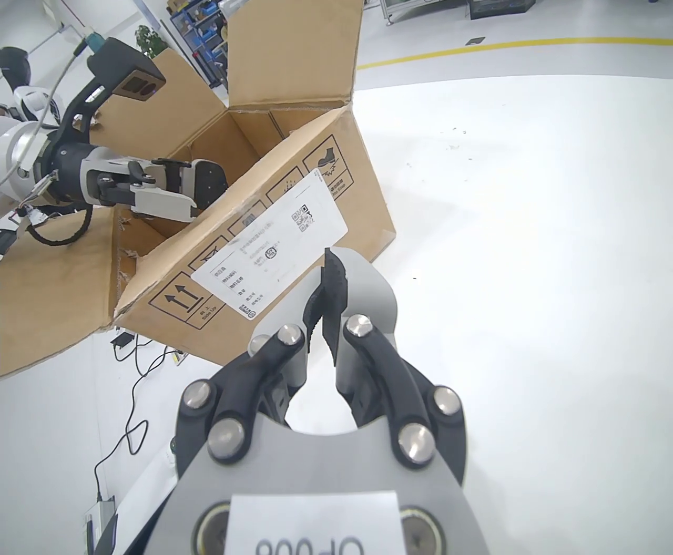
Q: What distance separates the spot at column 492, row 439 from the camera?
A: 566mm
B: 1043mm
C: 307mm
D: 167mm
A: D
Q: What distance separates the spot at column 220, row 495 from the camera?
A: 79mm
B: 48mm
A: B
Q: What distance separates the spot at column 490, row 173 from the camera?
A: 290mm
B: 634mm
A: A
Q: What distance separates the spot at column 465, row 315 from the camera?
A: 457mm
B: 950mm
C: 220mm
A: C
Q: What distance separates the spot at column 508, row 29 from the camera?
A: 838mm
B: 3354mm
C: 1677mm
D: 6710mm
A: C
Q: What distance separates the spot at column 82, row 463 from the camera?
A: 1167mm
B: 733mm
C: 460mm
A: A
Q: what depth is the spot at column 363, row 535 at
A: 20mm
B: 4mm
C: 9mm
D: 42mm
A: D
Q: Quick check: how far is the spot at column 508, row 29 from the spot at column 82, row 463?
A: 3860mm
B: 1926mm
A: A
